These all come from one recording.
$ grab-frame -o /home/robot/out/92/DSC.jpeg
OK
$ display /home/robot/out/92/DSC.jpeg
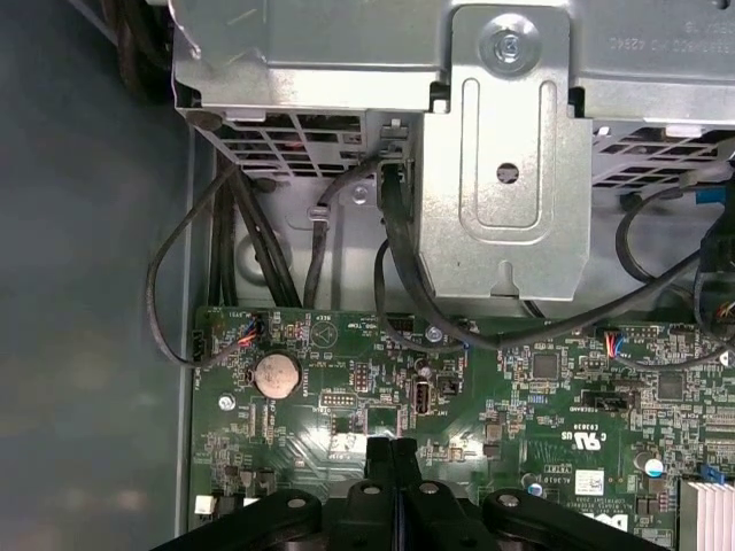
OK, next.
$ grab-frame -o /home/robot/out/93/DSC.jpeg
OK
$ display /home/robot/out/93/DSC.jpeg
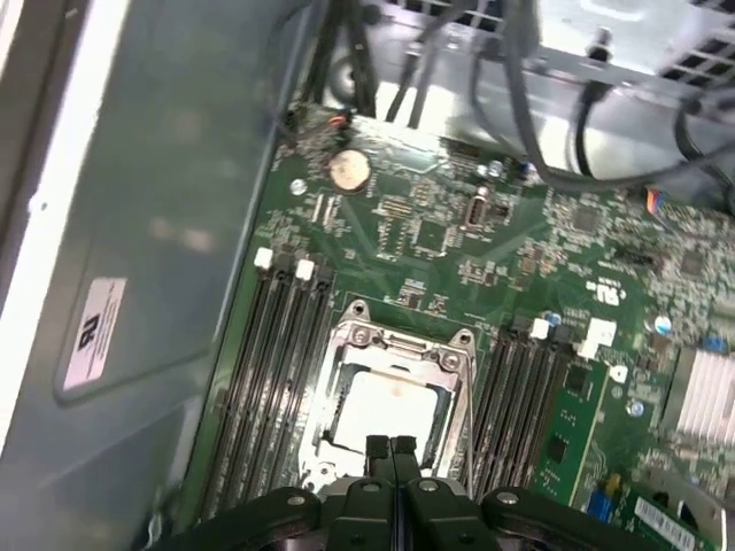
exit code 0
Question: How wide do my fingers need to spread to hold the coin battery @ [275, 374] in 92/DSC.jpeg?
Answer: The span of the coin battery @ [275, 374] in 92/DSC.jpeg from edge to edge is 2 centimeters.

